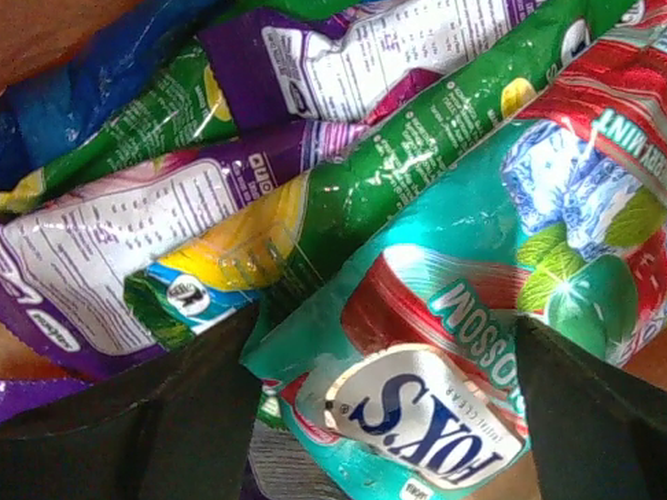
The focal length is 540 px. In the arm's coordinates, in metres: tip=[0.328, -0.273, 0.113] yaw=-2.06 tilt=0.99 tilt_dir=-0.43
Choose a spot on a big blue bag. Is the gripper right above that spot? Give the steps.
Big blue bag: pixel (70, 96)
Going straight down, the gripper lands at: (391, 325)
Offset right in the picture ~ -0.091 m
Offset up in the picture ~ 0.061 m
Picture right, in the arm's axes = (cos(yaw), sin(yaw)) = (cos(-2.06), sin(-2.06)) = (-0.470, -0.883)
Picture up, in the arm's axes = (-sin(yaw), cos(yaw)) = (0.883, -0.470)
Move = offset right * picture right + offset up * picture up = -0.091 * (-0.470, -0.883) + 0.061 * (0.883, -0.470) = (0.097, 0.052) m
Goal = tip + move = (0.328, -0.273) + (0.097, 0.052) = (0.425, -0.221) m
Length of the move = sqrt(0.097**2 + 0.052**2) = 0.110 m
Lined up (within 0.02 m)? 0.110 >= 0.02, so no
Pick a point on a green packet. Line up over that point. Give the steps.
Green packet: pixel (454, 131)
Going straight down, the gripper lands at: (391, 325)
Offset right in the picture ~ 0.017 m
Offset up in the picture ~ 0.050 m
Picture right, in the arm's axes = (cos(yaw), sin(yaw)) = (cos(-2.06), sin(-2.06)) = (-0.470, -0.883)
Picture up, in the arm's axes = (-sin(yaw), cos(yaw)) = (0.883, -0.470)
Move = offset right * picture right + offset up * picture up = 0.017 * (-0.470, -0.883) + 0.050 * (0.883, -0.470) = (0.036, -0.039) m
Goal = tip + move = (0.328, -0.273) + (0.036, -0.039) = (0.364, -0.312) m
Length of the move = sqrt(0.036**2 + (-0.039)**2) = 0.053 m
Lined up already (within 0.02 m)? 0.053 >= 0.02, so no
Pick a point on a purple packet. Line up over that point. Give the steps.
Purple packet: pixel (98, 247)
Going straight down, the gripper lands at: (391, 325)
Offset right in the picture ~ -0.083 m
Offset up in the picture ~ 0.019 m
Picture right, in the arm's axes = (cos(yaw), sin(yaw)) = (cos(-2.06), sin(-2.06)) = (-0.470, -0.883)
Picture up, in the arm's axes = (-sin(yaw), cos(yaw)) = (0.883, -0.470)
Move = offset right * picture right + offset up * picture up = -0.083 * (-0.470, -0.883) + 0.019 * (0.883, -0.470) = (0.056, 0.064) m
Goal = tip + move = (0.328, -0.273) + (0.056, 0.064) = (0.384, -0.209) m
Length of the move = sqrt(0.056**2 + 0.064**2) = 0.085 m
Lined up already (within 0.02 m)? 0.085 >= 0.02, so no
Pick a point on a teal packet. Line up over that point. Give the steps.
Teal packet: pixel (551, 241)
Going straight down, the gripper lands at: (391, 325)
Offset right in the picture ~ 0.041 m
Offset up in the picture ~ 0.023 m
Picture right, in the arm's axes = (cos(yaw), sin(yaw)) = (cos(-2.06), sin(-2.06)) = (-0.470, -0.883)
Picture up, in the arm's axes = (-sin(yaw), cos(yaw)) = (0.883, -0.470)
Move = offset right * picture right + offset up * picture up = 0.041 * (-0.470, -0.883) + 0.023 * (0.883, -0.470) = (0.001, -0.047) m
Goal = tip + move = (0.328, -0.273) + (0.001, -0.047) = (0.329, -0.320) m
Length of the move = sqrt(0.001**2 + (-0.047)**2) = 0.047 m
Lined up already (within 0.02 m)? 0.047 >= 0.02, so no
